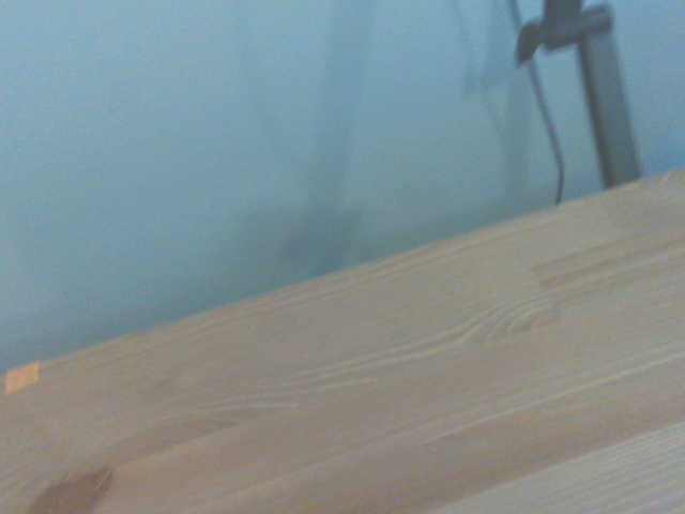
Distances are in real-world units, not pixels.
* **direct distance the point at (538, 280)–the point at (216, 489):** 23.1 cm
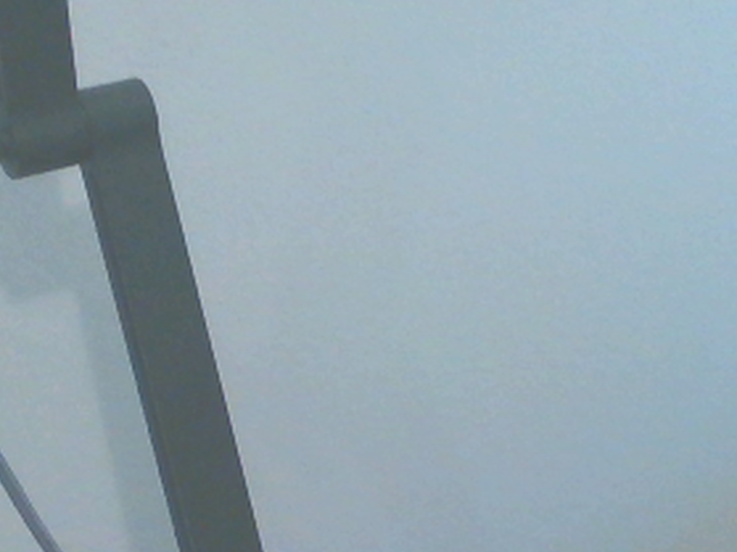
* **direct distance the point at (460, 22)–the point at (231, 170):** 12.5 cm
